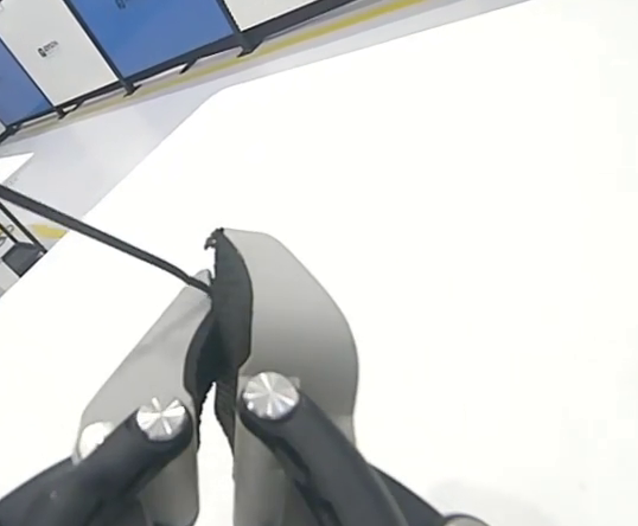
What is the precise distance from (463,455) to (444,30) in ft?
1.31

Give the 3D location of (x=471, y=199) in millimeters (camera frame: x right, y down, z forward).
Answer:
(80, -35, 311)

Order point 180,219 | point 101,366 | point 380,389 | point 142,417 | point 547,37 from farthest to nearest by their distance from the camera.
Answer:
point 180,219 > point 547,37 > point 101,366 > point 380,389 > point 142,417

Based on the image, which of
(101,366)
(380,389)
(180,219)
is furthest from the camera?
(180,219)

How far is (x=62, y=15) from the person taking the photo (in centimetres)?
364.2

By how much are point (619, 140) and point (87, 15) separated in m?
4.03

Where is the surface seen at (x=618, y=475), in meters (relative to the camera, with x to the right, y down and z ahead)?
(0.091, 0.066, 0.183)

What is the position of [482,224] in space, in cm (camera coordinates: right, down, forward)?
(8.1, -2.0, 29.4)

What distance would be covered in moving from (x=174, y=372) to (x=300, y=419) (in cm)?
2.4

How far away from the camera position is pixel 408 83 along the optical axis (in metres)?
0.45

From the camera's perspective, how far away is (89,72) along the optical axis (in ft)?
12.93

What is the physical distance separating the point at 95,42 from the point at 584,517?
4255 millimetres

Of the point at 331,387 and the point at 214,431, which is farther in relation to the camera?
the point at 214,431

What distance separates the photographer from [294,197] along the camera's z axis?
0.40 meters

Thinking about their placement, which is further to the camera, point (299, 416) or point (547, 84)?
point (547, 84)

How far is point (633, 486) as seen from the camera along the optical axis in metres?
0.18

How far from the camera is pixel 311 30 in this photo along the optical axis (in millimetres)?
2723

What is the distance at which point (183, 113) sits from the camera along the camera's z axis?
2783 millimetres

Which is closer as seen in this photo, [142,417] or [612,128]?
[142,417]

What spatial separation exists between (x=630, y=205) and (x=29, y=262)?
2489mm

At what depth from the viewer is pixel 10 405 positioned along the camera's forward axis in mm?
356

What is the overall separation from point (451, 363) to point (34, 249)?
250.6 centimetres

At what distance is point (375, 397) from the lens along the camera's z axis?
0.24m
